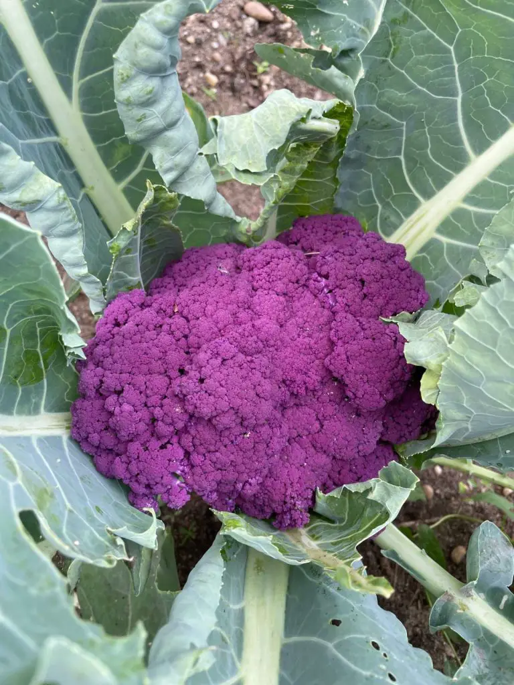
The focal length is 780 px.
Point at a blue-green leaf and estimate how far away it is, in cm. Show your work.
Position in the image: (332, 526)
Endpoints: (221, 534), (413, 488)
Apparent span = sqrt((413 - 221)^2 + (534 - 488)^2) = 197 px
True span: about 9.7 cm
Distance from the camera = focal length * true span / apparent span = 780 * 9.7 / 197 = 38.4 cm
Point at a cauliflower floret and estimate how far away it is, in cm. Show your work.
Position in the image: (255, 374)
Endpoints: (80, 443), (425, 300)
Apparent span = sqrt((425 - 80)^2 + (443 - 300)^2) = 373 px
True span: about 19.7 cm
Distance from the camera = focal length * true span / apparent span = 780 * 19.7 / 373 = 41.2 cm
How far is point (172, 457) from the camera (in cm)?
40.2
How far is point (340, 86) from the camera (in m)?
0.437
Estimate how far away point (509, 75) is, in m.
0.412
